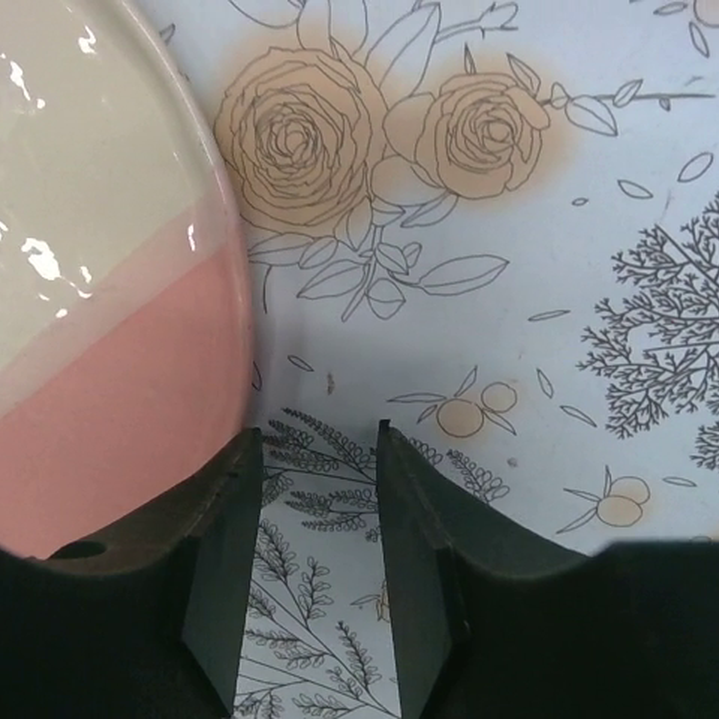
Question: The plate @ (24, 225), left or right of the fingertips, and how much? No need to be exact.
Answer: About 76 millimeters to the left.

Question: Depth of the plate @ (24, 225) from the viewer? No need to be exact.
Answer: Its depth is about 150 millimeters.

